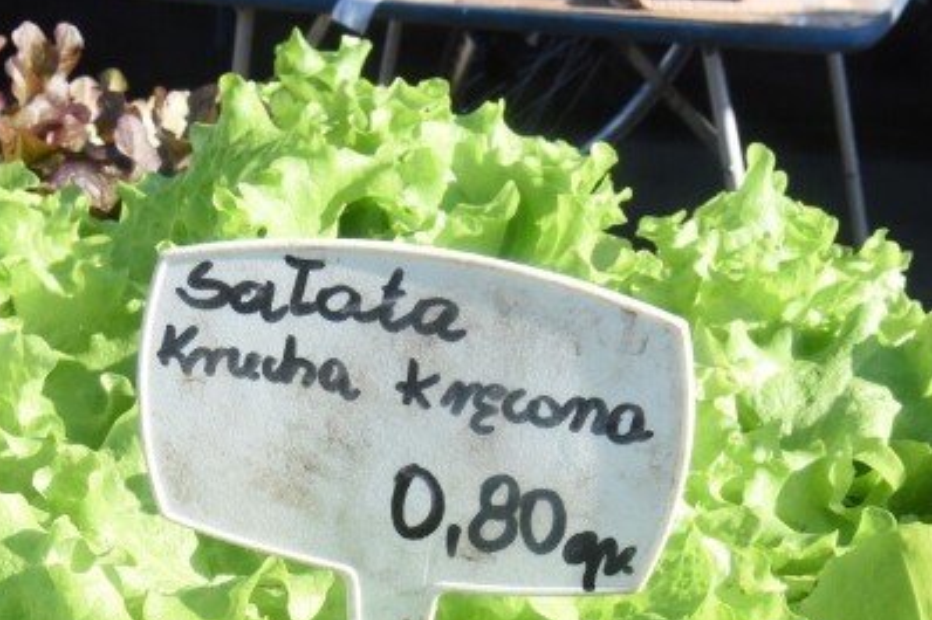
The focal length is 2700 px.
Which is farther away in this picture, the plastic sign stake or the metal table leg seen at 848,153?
the metal table leg
